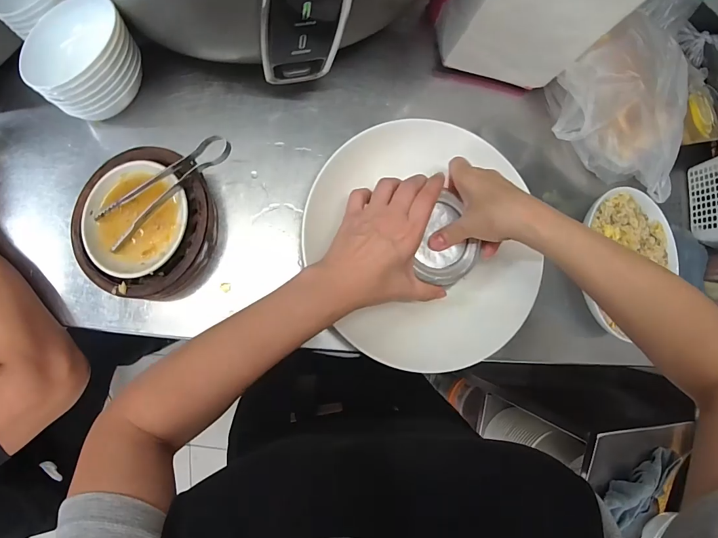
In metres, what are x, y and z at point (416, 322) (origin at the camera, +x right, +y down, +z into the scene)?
(0.057, 0.053, 0.396)

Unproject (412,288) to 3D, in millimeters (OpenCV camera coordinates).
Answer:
(48, 17, 360)

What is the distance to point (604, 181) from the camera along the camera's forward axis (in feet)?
1.56

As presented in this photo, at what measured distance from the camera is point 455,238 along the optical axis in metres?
0.36

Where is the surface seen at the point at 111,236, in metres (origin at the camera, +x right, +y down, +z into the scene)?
(-0.238, -0.038, 0.338)

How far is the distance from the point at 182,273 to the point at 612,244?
13.70 inches

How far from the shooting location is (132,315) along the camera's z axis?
1.230ft

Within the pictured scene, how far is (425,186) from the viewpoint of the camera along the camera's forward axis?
363mm

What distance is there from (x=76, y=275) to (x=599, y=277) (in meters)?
0.50

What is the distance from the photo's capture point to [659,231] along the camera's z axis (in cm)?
45.5

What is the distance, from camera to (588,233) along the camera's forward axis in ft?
0.85

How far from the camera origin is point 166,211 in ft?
1.14

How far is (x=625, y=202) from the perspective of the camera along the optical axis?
446 millimetres

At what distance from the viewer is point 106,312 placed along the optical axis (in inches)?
14.61

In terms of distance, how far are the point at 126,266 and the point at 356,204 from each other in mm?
224
